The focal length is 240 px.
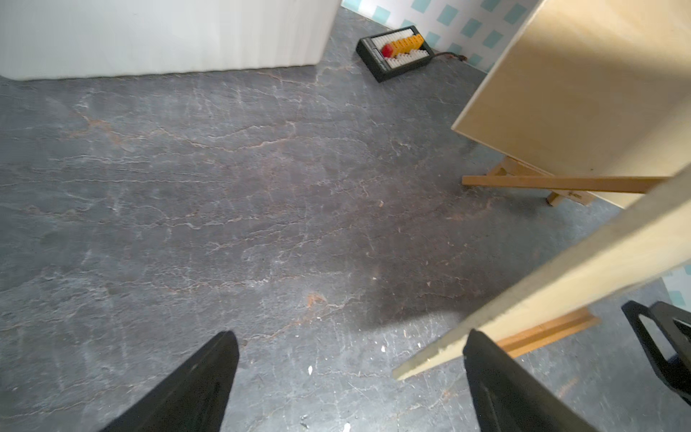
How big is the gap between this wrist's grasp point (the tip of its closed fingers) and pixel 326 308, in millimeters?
160

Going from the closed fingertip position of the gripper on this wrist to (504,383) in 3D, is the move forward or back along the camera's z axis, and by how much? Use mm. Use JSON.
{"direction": "back", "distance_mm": 24}

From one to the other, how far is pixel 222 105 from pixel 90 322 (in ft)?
0.713

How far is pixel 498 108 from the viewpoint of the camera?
31.0 cm

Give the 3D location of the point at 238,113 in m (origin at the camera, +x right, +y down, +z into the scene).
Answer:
(-0.127, -0.104, 0.278)

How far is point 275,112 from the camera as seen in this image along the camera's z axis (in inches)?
11.66

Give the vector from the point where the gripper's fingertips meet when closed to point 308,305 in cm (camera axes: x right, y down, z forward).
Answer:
(-4.1, 3.9, 14.6)

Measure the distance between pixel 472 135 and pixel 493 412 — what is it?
0.326 metres

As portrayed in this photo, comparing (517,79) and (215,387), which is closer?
(215,387)

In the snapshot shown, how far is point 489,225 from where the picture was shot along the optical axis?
1.232 feet

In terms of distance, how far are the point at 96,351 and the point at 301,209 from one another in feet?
0.624

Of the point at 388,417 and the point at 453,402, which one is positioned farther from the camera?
the point at 453,402

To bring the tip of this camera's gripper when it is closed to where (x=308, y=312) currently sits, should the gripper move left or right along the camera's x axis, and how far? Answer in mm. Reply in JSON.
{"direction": "left", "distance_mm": 40}

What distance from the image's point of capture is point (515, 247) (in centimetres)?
38.2

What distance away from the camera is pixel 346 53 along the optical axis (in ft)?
1.229

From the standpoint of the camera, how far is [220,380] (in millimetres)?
86

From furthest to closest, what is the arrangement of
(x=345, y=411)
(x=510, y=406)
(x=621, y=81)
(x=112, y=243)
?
1. (x=621, y=81)
2. (x=345, y=411)
3. (x=112, y=243)
4. (x=510, y=406)

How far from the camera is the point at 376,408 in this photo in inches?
9.26

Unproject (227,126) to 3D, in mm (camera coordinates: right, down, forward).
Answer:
(-135, -86, 268)

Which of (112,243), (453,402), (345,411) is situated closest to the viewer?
(112,243)

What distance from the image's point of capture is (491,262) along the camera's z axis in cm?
35.2

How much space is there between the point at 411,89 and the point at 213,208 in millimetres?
349

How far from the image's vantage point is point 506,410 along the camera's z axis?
7.3cm

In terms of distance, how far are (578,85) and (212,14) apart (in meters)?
0.412

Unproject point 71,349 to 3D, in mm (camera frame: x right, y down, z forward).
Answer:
(-201, 94, 174)

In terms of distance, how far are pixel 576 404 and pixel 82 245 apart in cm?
57.8

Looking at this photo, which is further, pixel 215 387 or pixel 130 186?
pixel 130 186
